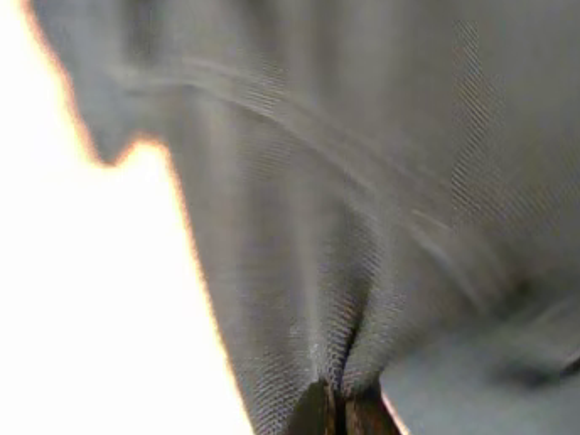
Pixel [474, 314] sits 21.3 cm from the camera.
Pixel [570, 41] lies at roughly 19.4 cm from the camera.
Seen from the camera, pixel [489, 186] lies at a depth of 21.4 cm.
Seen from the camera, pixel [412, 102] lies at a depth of 22.3 cm.
